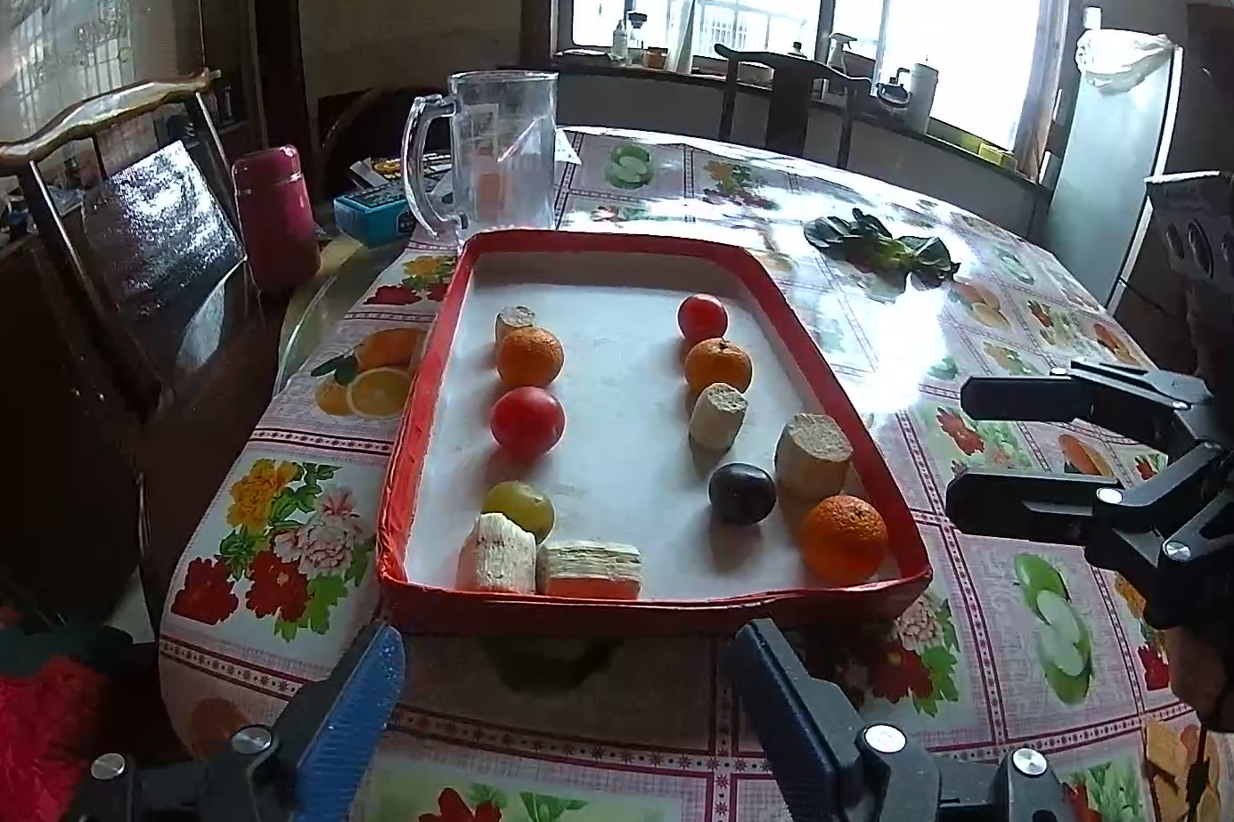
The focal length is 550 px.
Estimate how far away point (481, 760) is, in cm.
15.7
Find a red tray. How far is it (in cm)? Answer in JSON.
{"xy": [606, 294], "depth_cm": 36.1}
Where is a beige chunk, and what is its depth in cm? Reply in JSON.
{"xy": [814, 451], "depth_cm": 21.9}
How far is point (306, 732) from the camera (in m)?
0.07
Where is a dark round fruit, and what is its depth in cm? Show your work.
Location: (739, 491)
Opposite edges: (743, 463), (743, 524)
Size in pixels = 524 - 463 = 61 px
Actual size ≈ 2.5 cm
Distance from the camera = focal length * actual size / size in pixels = 550 * 2.5 / 61 = 22.5 cm
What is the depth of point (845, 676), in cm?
17.7
